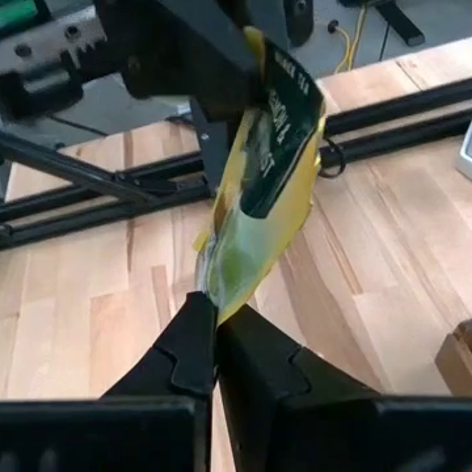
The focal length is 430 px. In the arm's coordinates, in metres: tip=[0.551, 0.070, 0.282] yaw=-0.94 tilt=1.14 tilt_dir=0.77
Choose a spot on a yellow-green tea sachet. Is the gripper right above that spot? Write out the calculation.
Yellow-green tea sachet: at (266, 156)
Spot straight below the gripper: (217, 308)
Offset right in the picture ≈ 0.018 m
Offset up in the picture ≈ 0.020 m
Picture right, in the arm's axes = (cos(yaw), sin(yaw)) = (cos(-0.94), sin(-0.94)) = (0.590, -0.808)
Picture up, in the arm's axes = (-sin(yaw), cos(yaw)) = (0.808, 0.590)
Move = offset right · picture right + offset up · picture up = 0.018 · (0.590, -0.808) + 0.020 · (0.808, 0.590) = (0.027, -0.003) m
Target = tip + move = (0.551, 0.070) + (0.027, -0.003) = (0.578, 0.067) m
Length of the move = √(0.027² + (-0.003)²) = 0.027 m
Lined up (within 0.02 m)? 0.027 ≥ 0.02, so no
